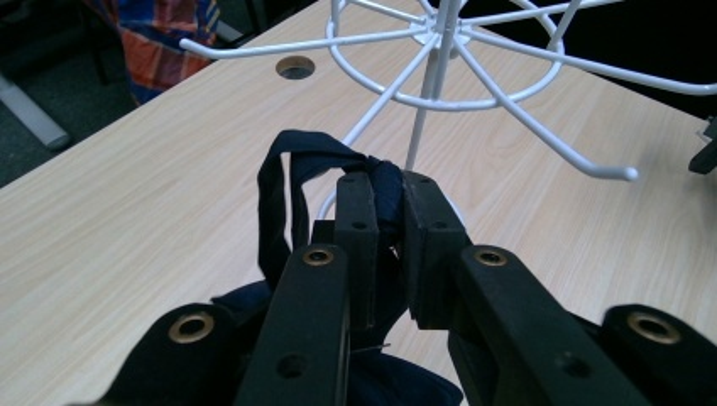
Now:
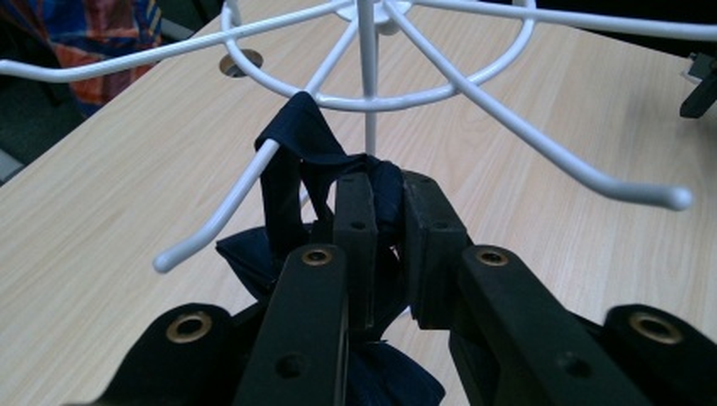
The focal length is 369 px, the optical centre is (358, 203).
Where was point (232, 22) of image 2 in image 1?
[333, 33]
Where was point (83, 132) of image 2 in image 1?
[151, 107]
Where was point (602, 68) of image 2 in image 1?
[623, 118]
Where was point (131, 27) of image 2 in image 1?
[191, 22]
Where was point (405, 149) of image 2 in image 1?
[432, 164]
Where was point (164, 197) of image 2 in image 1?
[216, 173]
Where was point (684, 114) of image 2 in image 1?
[692, 168]
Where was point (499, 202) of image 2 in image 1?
[513, 221]
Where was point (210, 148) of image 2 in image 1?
[260, 136]
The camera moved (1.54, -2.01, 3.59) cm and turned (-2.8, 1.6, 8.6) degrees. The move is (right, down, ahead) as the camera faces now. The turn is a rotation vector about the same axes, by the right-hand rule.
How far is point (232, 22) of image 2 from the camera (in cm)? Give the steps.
Match in image 1: (333, 33)
Lens distortion: small
Without the rotation = (333, 33) rotated by (2.8, -1.6, -8.6) degrees = (295, 17)
Shift in x = 295 - 232 = 63 px
Pixels from centre = 295 - 358 = -63 px
Depth = (focal length × move right - pixels from centre × move ahead) / shift = (369 × 1.54 - (-63) × 3.59) / 63 = (568.26 - (-226.17)) / 63 = 794.43 / 63 = 12.6 cm
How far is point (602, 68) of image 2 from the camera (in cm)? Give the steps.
Match in image 1: (623, 118)
Lens distortion: small
Without the rotation = (623, 118) rotated by (2.8, -1.6, -8.6) degrees = (595, 63)
Shift in x = 595 - 602 = -7 px, too small to triangulate
Depth ≈ 40.9 cm
